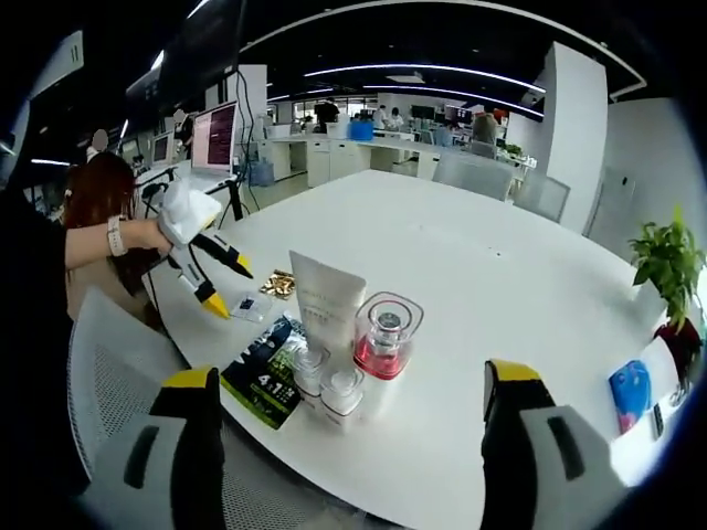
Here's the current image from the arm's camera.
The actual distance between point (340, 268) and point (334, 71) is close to 5818 mm.
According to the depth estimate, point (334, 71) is 4070 mm from the camera.
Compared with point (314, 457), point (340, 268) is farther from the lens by 279 mm.
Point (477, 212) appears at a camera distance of 753 mm.
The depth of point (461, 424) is 203 mm.
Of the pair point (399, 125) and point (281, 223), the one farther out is point (399, 125).
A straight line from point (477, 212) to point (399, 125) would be 5099 mm long.
